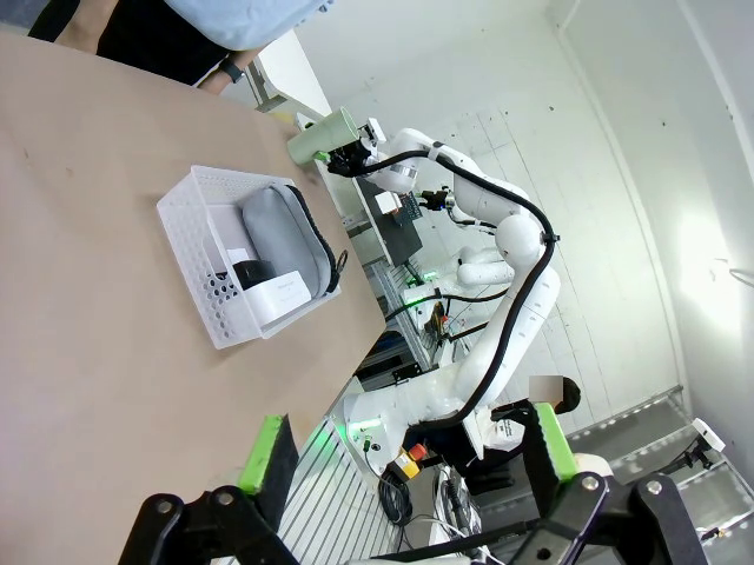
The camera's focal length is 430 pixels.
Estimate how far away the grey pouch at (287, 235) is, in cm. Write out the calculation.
Physical size: about 19.6 cm
Opposite edges: (254, 193), (331, 291)
Size in the image = sqrt((331 - 254)^2 + (291 - 193)^2) = 125 px
Depth = focal length * physical size / size in the image = 430 * 19.6 / 125 = 67.4 cm
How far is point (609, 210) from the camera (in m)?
3.064
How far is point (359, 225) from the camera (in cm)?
206.6
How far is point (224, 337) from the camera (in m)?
0.472
